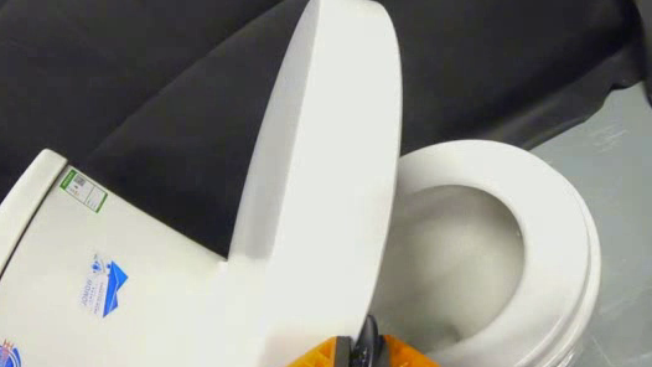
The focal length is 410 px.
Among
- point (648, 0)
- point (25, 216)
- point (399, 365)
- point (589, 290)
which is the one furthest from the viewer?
point (648, 0)

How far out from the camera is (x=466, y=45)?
72.1 centimetres

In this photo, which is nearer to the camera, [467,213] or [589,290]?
[589,290]

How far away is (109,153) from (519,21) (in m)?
0.893

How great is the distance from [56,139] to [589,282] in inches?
36.04

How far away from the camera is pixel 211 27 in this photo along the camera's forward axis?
2.100ft

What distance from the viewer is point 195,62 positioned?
67.6 cm

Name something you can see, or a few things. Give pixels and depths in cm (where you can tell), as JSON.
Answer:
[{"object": "white tank", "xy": [97, 301], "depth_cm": 39.5}, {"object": "white toilet lid", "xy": [320, 166]}, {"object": "open bowl", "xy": [450, 265], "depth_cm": 49.1}, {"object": "seat ring", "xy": [543, 253]}]

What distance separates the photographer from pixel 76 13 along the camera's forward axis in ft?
1.862

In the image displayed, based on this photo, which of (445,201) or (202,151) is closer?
(445,201)

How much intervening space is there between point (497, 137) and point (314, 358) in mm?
855

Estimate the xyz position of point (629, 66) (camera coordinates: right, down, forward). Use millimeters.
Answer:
(749, -339, 767)

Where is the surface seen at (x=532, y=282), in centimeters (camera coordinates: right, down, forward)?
(16.8, 9.4, 29.5)

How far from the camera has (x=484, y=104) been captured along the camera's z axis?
81.4cm

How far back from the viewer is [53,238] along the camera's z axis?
39.5cm

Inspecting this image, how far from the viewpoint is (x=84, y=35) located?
59.9cm

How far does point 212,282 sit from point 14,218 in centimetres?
29.3

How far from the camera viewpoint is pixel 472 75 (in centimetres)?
76.5
